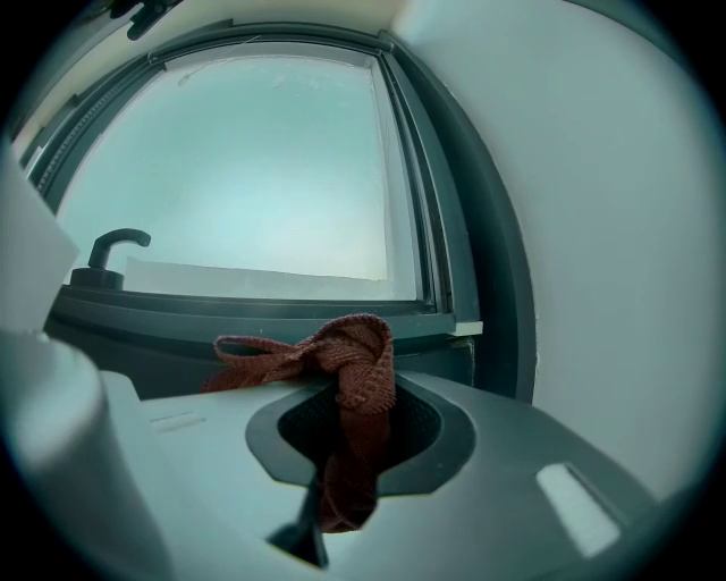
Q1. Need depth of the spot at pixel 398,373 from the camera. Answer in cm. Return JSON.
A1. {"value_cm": 8.7}

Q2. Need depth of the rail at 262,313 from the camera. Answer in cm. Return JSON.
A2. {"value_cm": 10.6}

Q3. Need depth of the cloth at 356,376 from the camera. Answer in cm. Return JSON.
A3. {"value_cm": 7.7}

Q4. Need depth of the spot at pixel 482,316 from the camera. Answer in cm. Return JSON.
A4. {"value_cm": 13.4}

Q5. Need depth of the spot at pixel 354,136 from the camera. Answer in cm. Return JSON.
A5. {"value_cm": 24.3}

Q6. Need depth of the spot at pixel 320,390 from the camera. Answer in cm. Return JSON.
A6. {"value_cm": 7.2}

